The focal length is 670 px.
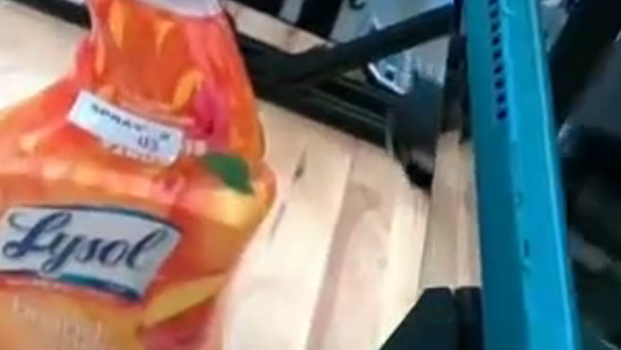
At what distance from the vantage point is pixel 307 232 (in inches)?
19.72

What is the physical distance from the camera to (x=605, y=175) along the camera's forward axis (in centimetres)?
22.9

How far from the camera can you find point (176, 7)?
225 mm

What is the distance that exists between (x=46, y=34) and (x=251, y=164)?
407 mm

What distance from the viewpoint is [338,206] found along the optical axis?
54.4cm

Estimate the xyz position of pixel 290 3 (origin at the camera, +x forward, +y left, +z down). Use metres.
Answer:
(0.923, 0.022, -0.228)

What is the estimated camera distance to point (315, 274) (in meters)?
0.467

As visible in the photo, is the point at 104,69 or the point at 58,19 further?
the point at 58,19

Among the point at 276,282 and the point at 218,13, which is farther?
the point at 276,282

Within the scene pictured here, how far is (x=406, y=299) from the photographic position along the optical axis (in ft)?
1.560

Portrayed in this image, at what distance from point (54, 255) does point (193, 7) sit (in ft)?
0.354

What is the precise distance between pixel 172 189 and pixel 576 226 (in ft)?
0.488

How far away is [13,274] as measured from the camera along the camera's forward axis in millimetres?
274

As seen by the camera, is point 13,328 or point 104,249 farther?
point 13,328

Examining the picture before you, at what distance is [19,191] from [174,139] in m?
0.059

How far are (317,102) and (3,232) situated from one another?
40.1 centimetres

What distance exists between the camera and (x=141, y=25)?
0.226 meters

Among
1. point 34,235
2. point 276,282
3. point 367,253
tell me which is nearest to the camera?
point 34,235

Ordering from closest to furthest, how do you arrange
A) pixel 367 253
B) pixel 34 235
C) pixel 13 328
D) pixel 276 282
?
pixel 34 235 < pixel 13 328 < pixel 276 282 < pixel 367 253

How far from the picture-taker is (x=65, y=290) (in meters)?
0.274

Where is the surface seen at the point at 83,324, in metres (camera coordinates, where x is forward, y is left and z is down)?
(0.282, 0.088, 0.060)

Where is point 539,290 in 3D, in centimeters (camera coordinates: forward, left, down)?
(6.4, -2.3, 1.2)

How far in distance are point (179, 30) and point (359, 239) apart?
315mm
